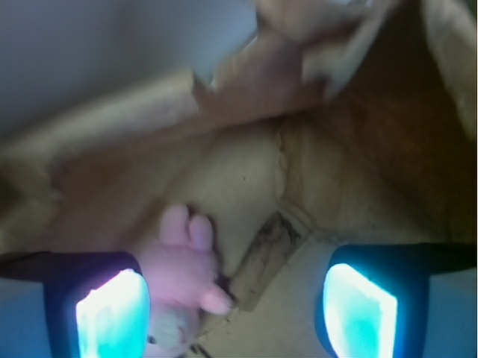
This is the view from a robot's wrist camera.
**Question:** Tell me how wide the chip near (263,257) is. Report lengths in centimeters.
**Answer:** 2.0 cm

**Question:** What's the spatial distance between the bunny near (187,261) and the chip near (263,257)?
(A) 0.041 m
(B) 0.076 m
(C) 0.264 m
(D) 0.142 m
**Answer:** (A)

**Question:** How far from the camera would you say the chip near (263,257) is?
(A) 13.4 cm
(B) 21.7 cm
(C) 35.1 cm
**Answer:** (A)

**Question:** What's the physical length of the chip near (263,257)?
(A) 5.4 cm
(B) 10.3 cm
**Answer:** (A)

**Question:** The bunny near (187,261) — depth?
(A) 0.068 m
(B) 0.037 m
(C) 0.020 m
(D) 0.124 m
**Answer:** (D)

